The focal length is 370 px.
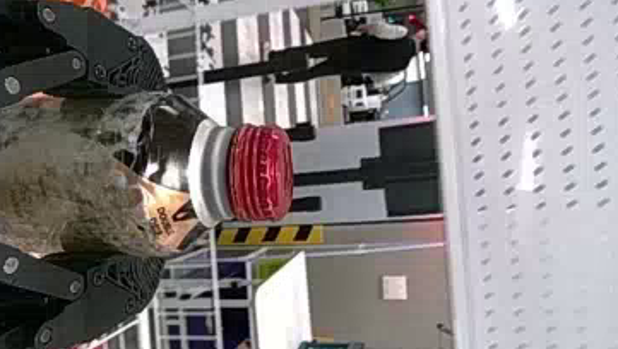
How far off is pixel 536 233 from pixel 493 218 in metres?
0.039

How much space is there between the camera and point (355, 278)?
6.808 feet

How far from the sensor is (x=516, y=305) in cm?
34.5

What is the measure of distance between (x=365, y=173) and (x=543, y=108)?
0.953 metres

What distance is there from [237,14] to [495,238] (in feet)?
1.152

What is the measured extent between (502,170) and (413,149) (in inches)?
41.05

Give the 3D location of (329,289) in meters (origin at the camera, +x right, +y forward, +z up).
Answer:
(0.115, 2.114, -0.658)

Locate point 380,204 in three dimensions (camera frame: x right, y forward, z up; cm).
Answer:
(39.8, 207.3, -16.6)

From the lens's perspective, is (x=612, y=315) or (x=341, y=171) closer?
(x=612, y=315)

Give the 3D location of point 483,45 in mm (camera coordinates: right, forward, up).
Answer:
(163, 349, 121)

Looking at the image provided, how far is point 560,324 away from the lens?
0.340 m

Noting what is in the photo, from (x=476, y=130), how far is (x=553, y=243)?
123 mm

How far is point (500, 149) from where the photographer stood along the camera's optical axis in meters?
0.346

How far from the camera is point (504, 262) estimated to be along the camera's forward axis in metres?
0.346

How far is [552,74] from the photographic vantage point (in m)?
0.338

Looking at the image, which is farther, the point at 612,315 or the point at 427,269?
the point at 427,269

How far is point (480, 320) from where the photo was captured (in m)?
0.350

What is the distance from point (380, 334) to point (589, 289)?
1.877 m

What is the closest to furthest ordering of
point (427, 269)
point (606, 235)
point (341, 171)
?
point (606, 235) → point (341, 171) → point (427, 269)

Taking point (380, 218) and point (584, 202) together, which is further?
point (380, 218)

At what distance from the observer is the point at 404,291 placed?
200.7 cm

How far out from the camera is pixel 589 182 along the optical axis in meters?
0.333

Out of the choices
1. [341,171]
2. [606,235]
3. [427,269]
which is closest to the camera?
[606,235]
